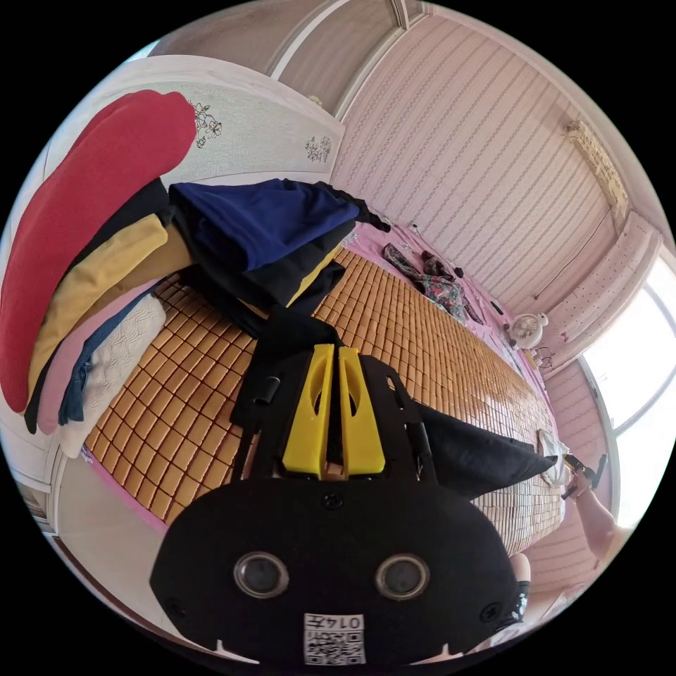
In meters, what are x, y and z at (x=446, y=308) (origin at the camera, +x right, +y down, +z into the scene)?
(0.474, -0.163, 0.802)

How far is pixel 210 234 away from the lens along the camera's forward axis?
189mm

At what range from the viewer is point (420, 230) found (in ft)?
5.209

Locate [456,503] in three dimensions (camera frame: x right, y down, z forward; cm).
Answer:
(3.5, 4.8, 4.2)

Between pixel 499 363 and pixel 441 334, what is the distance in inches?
18.28

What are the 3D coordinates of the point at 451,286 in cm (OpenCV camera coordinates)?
(50.0, -26.0, 78.8)

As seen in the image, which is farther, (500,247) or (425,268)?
(500,247)

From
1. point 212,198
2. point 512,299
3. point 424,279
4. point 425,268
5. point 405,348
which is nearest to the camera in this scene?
point 212,198

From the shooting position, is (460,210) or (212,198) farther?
(460,210)

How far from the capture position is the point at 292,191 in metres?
0.342

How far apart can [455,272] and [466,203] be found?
696 mm

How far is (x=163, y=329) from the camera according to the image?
268 millimetres

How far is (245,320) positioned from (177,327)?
14.3 centimetres

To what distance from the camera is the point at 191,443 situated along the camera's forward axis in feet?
0.670

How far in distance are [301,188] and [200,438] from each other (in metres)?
0.530

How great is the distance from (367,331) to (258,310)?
0.931ft

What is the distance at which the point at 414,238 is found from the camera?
136.6cm

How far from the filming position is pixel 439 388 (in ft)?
1.572

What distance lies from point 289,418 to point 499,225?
2189 mm

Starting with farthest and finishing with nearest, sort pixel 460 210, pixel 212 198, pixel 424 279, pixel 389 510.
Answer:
pixel 460 210
pixel 424 279
pixel 212 198
pixel 389 510

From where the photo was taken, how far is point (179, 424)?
0.210 m

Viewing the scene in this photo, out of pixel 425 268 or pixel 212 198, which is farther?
pixel 425 268

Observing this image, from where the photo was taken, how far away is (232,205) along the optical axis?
210 millimetres
